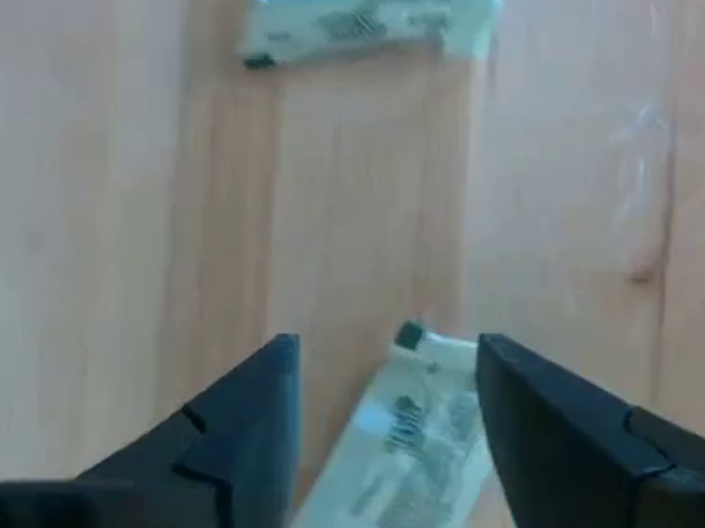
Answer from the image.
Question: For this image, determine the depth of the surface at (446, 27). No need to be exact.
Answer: 13 cm.

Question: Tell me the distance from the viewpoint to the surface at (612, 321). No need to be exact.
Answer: 13 cm.

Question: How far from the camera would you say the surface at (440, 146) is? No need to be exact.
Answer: 14 cm.

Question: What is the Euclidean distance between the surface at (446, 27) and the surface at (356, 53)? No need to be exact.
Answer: 2 cm.

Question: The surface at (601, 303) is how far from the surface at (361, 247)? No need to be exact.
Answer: 5 cm.

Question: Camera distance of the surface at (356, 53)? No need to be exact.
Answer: 14 cm.

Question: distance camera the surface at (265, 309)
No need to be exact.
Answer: 14 cm.

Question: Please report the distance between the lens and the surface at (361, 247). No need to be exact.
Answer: 14 cm.

